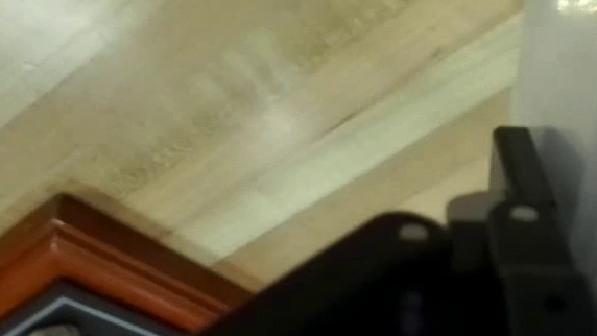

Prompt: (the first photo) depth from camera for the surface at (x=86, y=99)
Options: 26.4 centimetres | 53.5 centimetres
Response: 26.4 centimetres

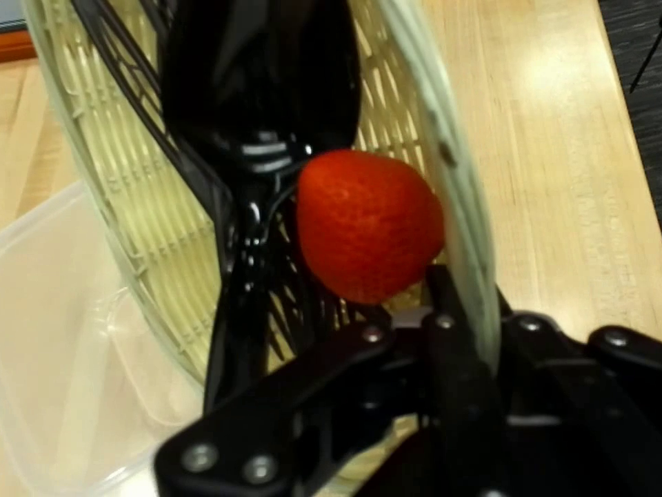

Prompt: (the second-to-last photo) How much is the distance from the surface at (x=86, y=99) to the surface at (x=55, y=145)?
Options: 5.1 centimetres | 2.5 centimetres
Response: 2.5 centimetres

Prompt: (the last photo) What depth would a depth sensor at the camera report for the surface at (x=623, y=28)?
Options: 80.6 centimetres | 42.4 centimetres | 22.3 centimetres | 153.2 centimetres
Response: 153.2 centimetres

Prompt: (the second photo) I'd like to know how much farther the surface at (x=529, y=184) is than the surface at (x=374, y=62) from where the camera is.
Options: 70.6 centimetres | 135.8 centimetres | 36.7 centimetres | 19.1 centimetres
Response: 19.1 centimetres

